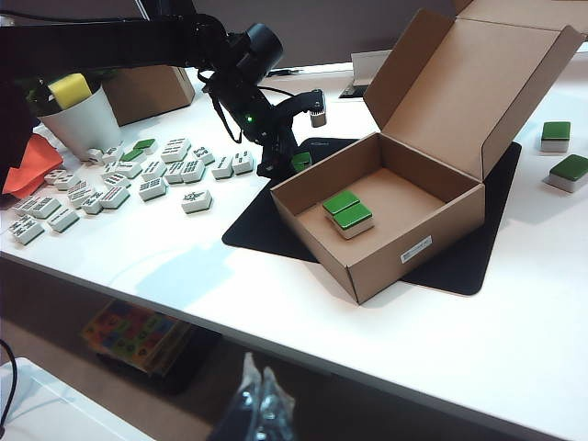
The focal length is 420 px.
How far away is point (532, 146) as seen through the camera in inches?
23.15

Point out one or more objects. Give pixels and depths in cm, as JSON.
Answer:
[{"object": "box", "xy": [347, 213], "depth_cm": 54.2}]

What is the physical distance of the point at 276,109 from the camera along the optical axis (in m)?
0.622

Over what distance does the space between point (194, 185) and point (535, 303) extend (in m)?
0.580

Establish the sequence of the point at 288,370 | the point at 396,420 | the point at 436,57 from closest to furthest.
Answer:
the point at 436,57 → the point at 396,420 → the point at 288,370

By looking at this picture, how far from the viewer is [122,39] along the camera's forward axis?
1.545 feet

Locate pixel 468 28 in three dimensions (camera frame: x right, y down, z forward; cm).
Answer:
(22.5, -25.3, 55.8)

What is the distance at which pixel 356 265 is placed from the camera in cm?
42.4

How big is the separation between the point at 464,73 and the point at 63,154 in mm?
974

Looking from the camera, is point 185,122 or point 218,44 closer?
point 218,44

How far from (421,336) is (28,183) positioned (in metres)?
0.892

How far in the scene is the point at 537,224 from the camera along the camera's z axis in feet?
1.574

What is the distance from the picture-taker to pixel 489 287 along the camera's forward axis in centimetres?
43.6

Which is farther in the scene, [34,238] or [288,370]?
[288,370]

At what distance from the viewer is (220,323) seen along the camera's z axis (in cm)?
50.1

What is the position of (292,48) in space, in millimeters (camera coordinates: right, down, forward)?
(-16, -409, 1002)

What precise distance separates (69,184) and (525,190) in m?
0.853

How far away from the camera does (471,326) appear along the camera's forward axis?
408 millimetres
